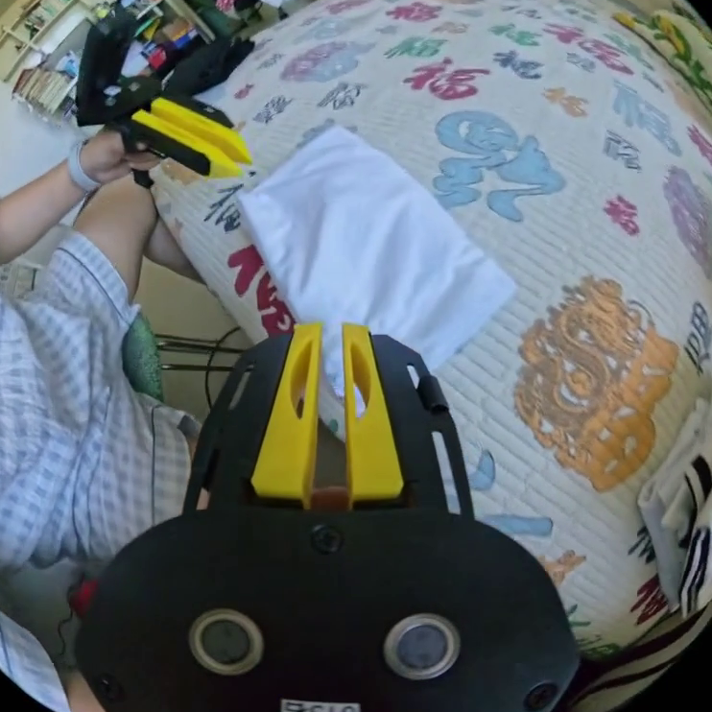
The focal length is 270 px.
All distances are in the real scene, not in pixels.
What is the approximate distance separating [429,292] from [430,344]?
0.040 m

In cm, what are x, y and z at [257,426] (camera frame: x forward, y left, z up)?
(7.3, 2.8, -2.1)

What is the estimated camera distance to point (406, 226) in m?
0.204

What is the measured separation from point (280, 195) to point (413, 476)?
27.7 cm

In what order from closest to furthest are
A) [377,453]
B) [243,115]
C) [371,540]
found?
[371,540] → [377,453] → [243,115]

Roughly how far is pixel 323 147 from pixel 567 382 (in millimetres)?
323

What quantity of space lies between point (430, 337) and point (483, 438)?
8.6 cm

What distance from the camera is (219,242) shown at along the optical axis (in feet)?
0.924

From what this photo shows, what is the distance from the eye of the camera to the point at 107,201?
0.288m

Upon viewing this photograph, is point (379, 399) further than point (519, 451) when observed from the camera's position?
No

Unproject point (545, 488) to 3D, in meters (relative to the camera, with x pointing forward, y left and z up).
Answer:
(0.168, -0.148, -0.105)

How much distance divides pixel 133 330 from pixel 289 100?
420 millimetres

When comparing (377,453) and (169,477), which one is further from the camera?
(169,477)

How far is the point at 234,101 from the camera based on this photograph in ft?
1.053

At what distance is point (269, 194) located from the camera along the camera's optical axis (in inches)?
9.58

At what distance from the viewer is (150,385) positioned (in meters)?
0.300

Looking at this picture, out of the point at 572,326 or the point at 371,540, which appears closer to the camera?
the point at 371,540

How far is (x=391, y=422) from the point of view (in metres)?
0.077

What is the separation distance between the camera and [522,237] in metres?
0.188

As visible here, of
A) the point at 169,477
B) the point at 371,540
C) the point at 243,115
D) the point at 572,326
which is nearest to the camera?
the point at 371,540

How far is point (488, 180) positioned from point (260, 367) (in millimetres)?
250

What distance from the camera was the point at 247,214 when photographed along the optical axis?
0.718 feet

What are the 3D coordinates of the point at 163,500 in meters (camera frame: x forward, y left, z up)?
(0.187, 0.170, -0.137)
